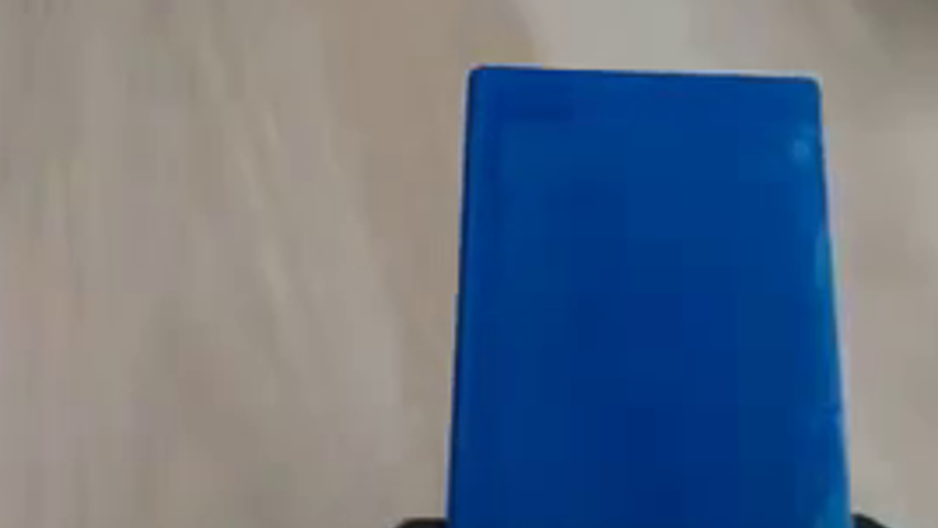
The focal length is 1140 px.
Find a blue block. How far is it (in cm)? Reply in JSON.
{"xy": [649, 463], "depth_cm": 9.8}
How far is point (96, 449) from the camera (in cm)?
15.1
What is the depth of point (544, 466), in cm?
9.8
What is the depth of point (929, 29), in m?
0.312
